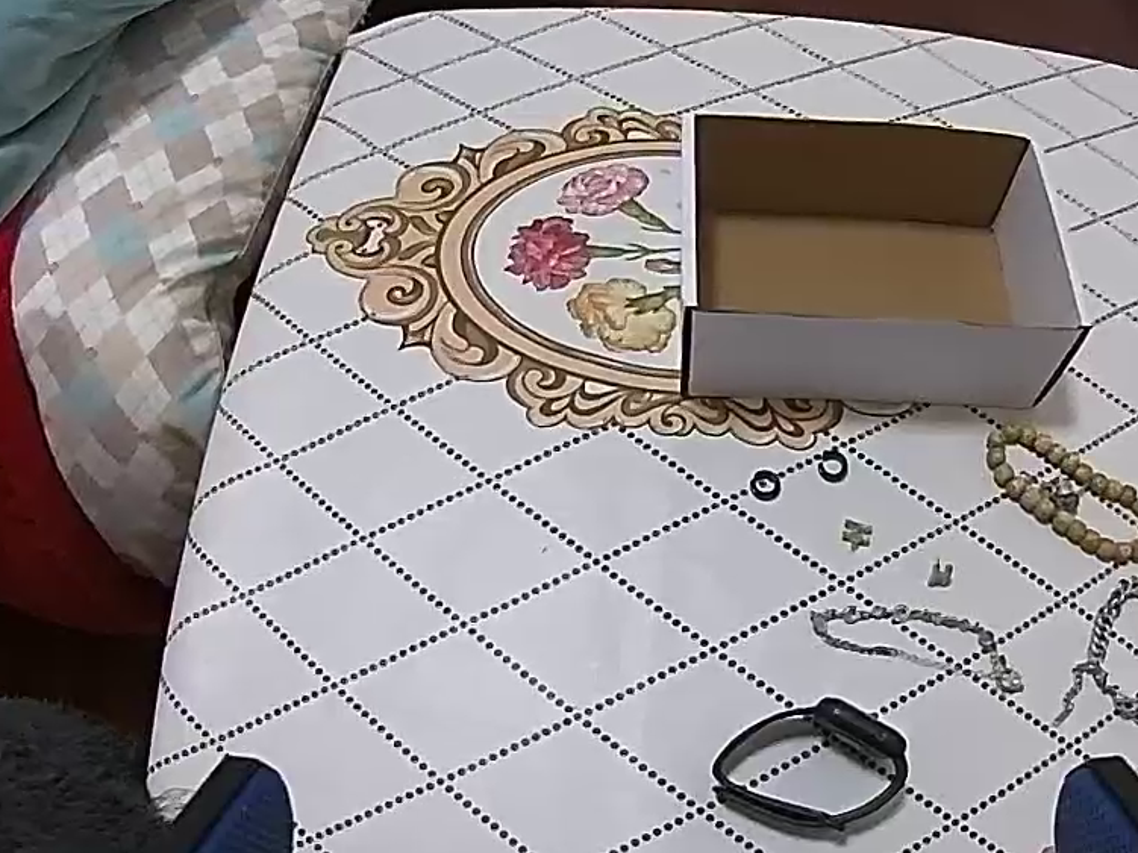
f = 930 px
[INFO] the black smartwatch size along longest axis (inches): 3.1
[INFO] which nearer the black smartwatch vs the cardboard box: black smartwatch
